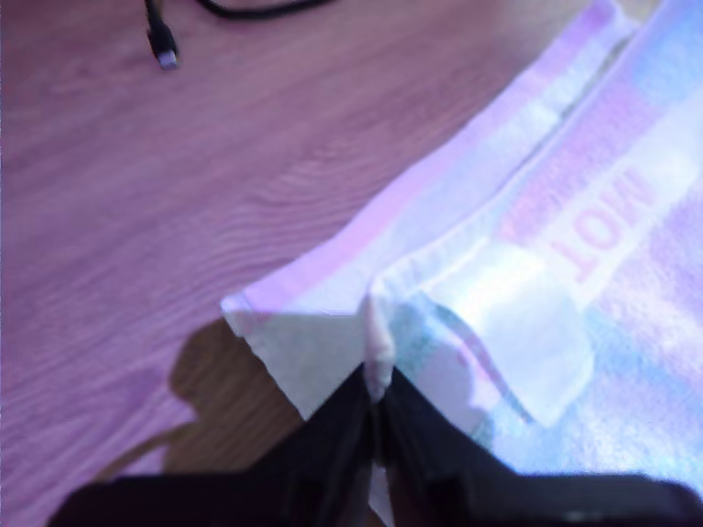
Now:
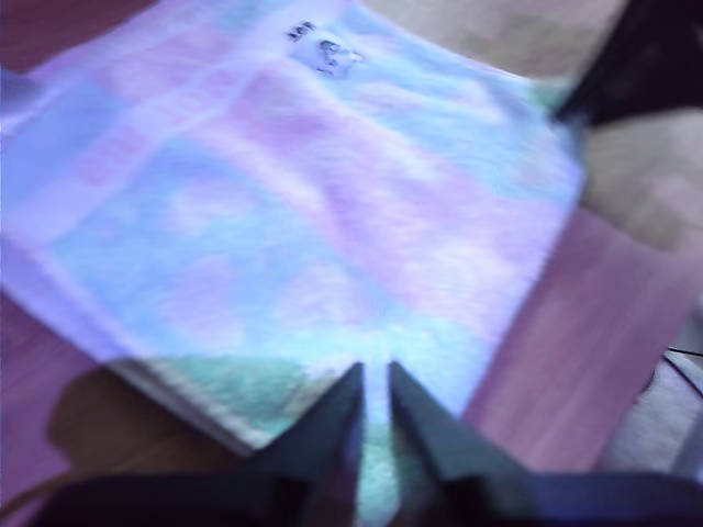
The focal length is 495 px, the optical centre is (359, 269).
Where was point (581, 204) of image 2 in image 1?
out of view
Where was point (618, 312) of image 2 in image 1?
out of view
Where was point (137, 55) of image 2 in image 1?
[481, 167]
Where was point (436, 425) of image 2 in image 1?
on the gripper
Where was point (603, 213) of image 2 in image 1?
out of view
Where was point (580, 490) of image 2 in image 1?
on the gripper
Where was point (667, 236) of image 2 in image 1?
out of view
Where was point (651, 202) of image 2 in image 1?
out of view
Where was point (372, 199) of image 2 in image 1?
out of view
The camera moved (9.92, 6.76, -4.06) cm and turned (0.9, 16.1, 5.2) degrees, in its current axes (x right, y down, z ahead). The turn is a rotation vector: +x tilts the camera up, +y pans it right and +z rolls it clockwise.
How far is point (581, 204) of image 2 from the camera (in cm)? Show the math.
Same point in image 1: out of view, so can't triangulate
Depth ≈ 25.2 cm
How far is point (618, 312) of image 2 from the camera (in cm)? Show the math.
Same point in image 1: out of view, so can't triangulate
Depth ≈ 22.6 cm
